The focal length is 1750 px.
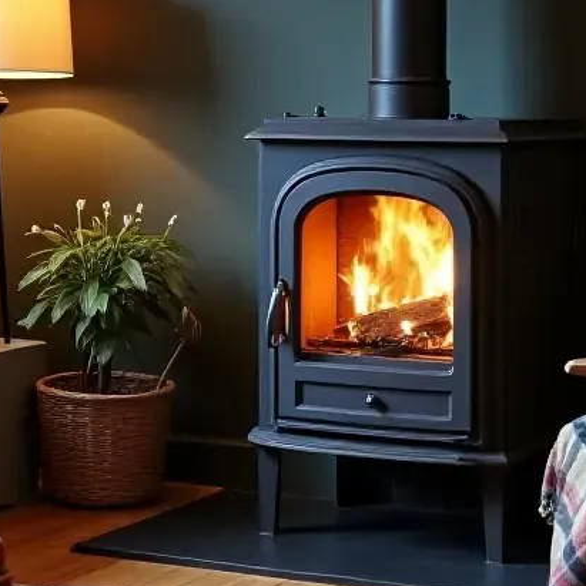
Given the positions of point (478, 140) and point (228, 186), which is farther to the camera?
point (228, 186)

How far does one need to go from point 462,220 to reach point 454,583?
726 mm

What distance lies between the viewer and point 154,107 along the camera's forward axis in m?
4.45

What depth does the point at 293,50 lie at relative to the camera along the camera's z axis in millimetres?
4261

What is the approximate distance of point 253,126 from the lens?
4314mm

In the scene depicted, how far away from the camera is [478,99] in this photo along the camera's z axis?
4.04 m

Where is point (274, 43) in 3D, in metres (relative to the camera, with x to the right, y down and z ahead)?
(-0.05, -0.61, 4.28)

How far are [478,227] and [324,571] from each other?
771 millimetres

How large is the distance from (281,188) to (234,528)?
0.79 meters

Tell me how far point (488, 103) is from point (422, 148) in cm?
49

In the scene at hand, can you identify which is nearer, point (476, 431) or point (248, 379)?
point (476, 431)

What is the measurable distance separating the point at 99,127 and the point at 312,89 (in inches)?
24.4

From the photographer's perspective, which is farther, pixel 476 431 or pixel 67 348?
pixel 67 348

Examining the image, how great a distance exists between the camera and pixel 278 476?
3894mm

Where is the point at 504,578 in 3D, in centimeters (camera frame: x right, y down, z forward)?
(43, 57, 356)

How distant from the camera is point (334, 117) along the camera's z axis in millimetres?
3864

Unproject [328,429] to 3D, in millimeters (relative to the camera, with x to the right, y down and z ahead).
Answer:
(76, 289, 3735)

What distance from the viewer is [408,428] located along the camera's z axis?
3.65 meters

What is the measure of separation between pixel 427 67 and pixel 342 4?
0.50m

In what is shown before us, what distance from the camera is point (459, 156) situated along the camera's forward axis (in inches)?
140

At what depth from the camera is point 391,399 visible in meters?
3.67
